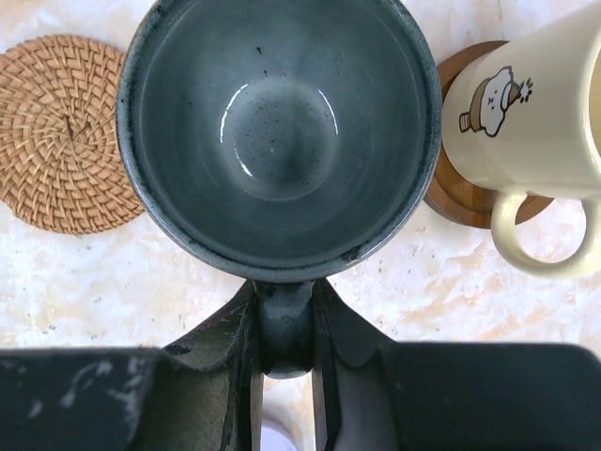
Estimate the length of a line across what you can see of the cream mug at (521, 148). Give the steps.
Actual size ≈ 10.8 cm
Edge pixels: (521, 38), (521, 270)
Apparent size = 270 − 38 = 232 px
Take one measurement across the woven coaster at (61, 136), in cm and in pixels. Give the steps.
Actual size ≈ 10.0 cm
Edge pixels: (52, 35), (75, 234)
Apparent size = √((75 − 52)² + (234 − 35)²) = 200 px
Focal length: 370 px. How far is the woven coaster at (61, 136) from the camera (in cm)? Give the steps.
Depth = focal length × actual size ÷ apparent size = 370 × 10.0 ÷ 200 = 18.5 cm
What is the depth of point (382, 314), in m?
0.23
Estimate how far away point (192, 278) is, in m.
0.21
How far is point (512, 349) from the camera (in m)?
0.04
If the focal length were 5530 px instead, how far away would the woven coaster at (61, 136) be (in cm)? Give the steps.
Depth = focal length × actual size ÷ apparent size = 5530 × 10.0 ÷ 200 = 276.5 cm
